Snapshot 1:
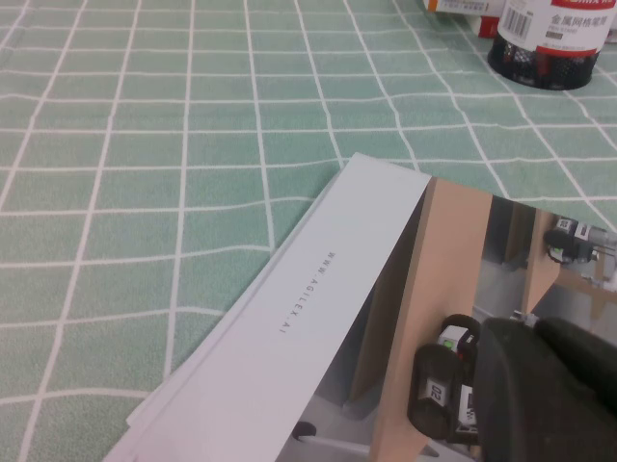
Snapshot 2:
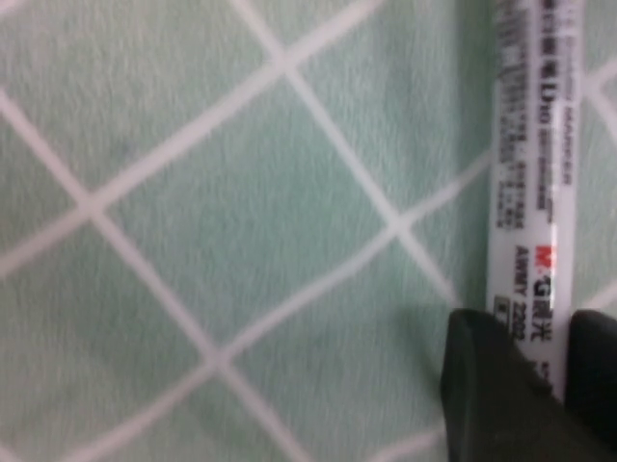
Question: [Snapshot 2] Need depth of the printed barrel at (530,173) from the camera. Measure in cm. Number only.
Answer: 10.5

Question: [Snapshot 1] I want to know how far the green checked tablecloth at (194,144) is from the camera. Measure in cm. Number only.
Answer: 37.7

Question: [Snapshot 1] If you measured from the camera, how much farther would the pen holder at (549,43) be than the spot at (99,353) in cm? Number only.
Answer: 18.6

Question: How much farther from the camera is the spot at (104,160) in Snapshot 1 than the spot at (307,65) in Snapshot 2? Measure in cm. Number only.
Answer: 24.6

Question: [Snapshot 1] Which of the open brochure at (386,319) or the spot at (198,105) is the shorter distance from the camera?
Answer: open brochure at (386,319)

